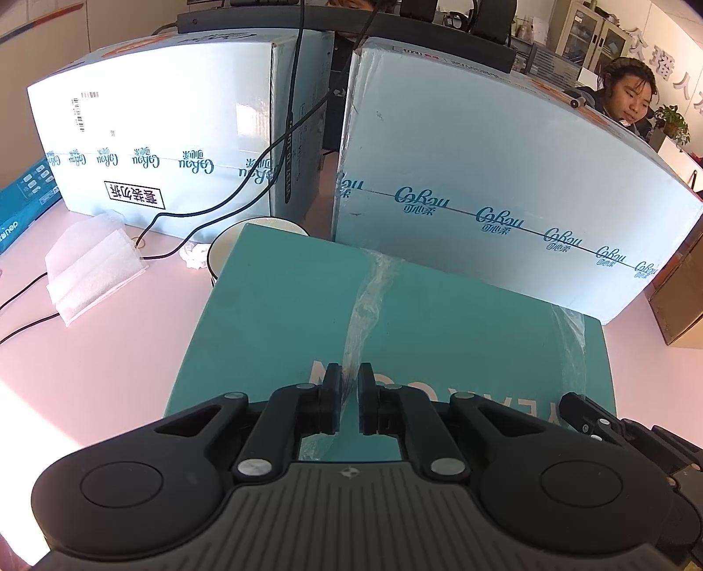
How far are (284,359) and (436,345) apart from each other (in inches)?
3.25

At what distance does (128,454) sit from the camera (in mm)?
54

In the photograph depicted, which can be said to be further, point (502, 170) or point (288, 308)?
point (502, 170)

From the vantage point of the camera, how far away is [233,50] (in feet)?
0.660

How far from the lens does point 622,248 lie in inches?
11.20

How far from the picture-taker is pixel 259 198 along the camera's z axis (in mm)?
313

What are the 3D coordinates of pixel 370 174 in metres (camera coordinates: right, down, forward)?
(0.019, -0.107, 0.280)

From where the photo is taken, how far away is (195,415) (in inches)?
3.11

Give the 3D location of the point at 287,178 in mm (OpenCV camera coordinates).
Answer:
(-67, -124, 334)

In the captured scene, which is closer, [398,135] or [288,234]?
[288,234]

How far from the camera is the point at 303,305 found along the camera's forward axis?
17.4 cm

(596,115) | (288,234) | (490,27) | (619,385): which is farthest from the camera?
(619,385)

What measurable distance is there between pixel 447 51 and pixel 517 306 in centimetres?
25.6

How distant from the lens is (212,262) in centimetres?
29.5

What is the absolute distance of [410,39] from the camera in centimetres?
25.0

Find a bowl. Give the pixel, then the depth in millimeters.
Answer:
[220, 251], 311 millimeters

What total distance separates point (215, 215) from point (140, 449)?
1.090 feet

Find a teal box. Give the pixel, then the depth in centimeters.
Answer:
(286, 316), 16.8 centimeters

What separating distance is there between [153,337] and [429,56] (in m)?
0.383
